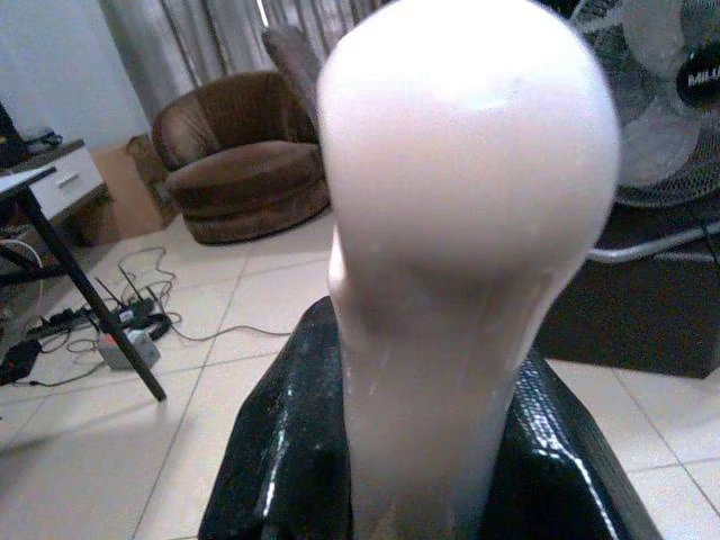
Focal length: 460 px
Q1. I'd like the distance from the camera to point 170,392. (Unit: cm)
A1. 121.1

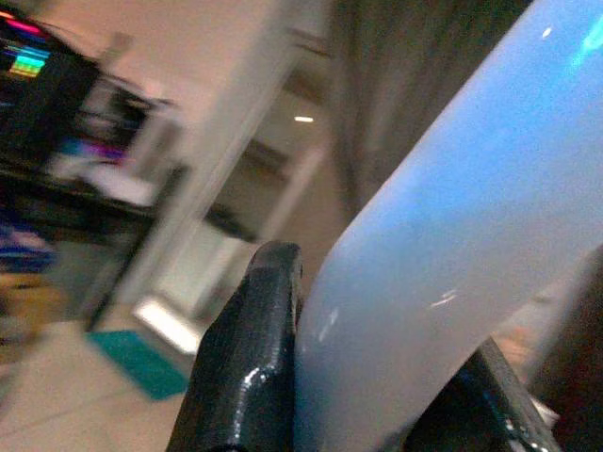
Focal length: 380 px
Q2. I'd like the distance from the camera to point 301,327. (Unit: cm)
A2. 6.2

